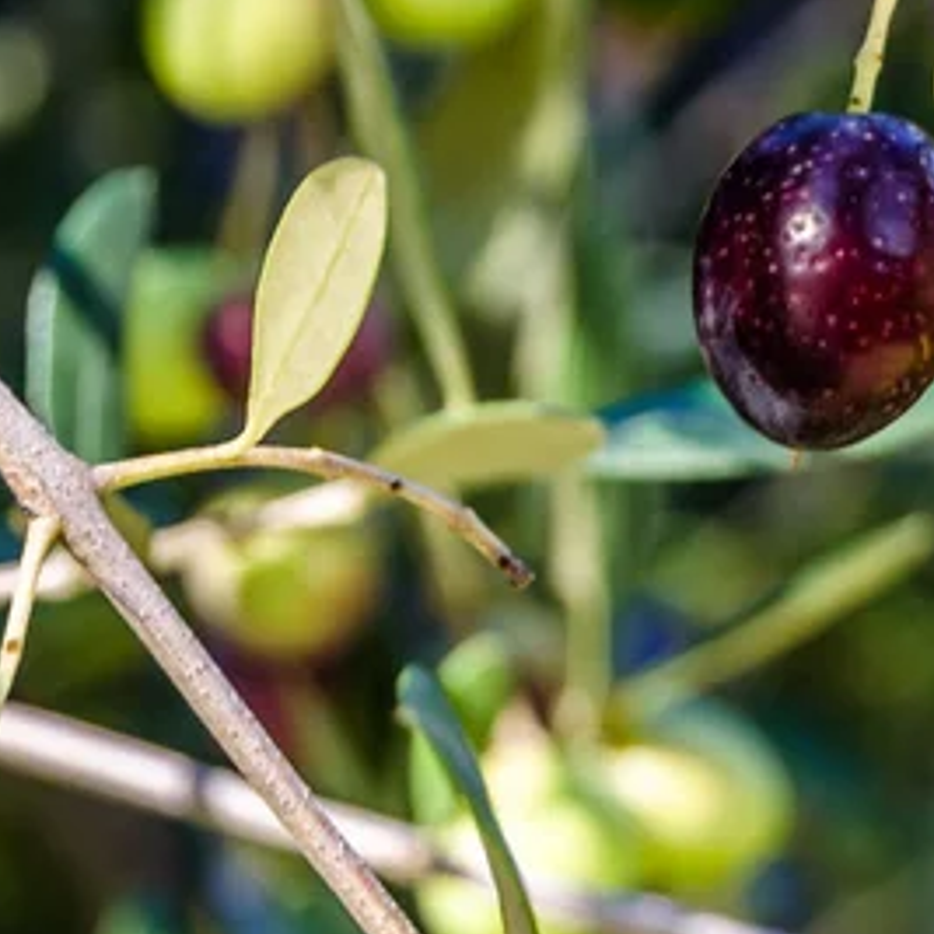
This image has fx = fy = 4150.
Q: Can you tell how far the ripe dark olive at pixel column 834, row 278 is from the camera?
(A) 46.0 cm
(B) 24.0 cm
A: B
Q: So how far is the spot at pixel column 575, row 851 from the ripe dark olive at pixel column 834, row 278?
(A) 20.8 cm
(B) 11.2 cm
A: B
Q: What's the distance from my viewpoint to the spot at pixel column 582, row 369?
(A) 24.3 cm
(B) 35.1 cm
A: B
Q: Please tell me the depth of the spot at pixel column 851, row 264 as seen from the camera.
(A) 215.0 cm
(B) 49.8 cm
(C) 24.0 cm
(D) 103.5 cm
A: C
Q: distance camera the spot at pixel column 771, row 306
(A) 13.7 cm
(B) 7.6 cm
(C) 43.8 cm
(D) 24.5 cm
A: D
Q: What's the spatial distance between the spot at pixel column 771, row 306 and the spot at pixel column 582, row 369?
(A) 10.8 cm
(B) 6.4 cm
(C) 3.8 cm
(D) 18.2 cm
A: A
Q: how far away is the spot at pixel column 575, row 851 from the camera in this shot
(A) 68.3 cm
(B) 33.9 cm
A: B
